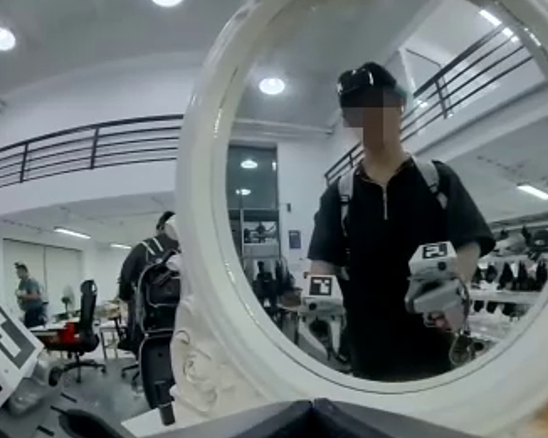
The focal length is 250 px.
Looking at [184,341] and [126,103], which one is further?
[126,103]

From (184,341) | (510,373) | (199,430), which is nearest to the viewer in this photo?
(199,430)

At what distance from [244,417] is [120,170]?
448.3 cm

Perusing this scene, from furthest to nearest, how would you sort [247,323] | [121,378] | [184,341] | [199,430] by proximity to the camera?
[121,378]
[184,341]
[247,323]
[199,430]

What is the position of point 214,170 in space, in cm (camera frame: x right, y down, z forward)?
(-9.6, -7.9, 41.7)

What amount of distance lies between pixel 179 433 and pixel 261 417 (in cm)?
3.0

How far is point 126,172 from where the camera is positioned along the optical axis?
3787mm

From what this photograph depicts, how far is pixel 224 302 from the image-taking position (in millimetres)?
322

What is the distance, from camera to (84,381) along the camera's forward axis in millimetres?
2218

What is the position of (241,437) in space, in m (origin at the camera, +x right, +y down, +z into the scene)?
(-0.012, 0.063, 0.058)

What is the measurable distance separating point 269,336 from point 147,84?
16.213 ft

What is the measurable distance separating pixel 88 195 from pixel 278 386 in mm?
4540

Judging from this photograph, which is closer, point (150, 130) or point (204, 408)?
point (204, 408)

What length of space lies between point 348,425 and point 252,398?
0.907 feet

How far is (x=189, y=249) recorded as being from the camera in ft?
1.201

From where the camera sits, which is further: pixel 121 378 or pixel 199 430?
pixel 121 378

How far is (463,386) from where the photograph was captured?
15.3cm

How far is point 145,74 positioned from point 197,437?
205.61 inches

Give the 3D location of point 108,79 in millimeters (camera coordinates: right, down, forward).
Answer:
(-2857, -2493, 4009)

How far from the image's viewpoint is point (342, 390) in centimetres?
22.1

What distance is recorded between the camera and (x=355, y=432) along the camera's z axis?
5.8 cm

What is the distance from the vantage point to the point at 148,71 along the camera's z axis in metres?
4.079

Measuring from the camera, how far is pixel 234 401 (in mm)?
298
